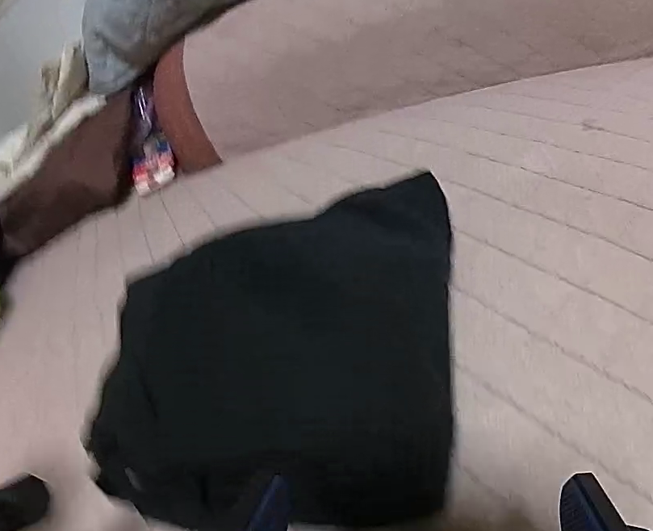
Query: How far does the camera sit from the pants seen at [302, 348] (mm)? Just the number.
Result: 215
Query: Does the surface at [261, 68] lie farther from the camera than the surface at [177, 328]?
Result: yes
Query: The surface at [278, 462] — depth (mm)? Just the number.
Result: 176
